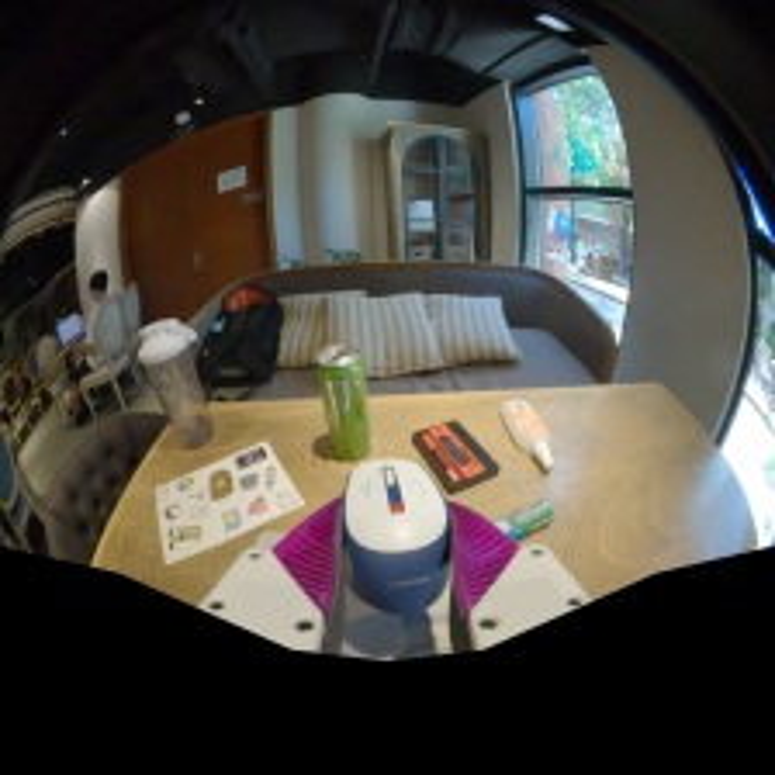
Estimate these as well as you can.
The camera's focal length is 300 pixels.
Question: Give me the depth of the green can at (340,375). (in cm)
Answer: 35.1

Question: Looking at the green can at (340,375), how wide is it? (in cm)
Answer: 5.2

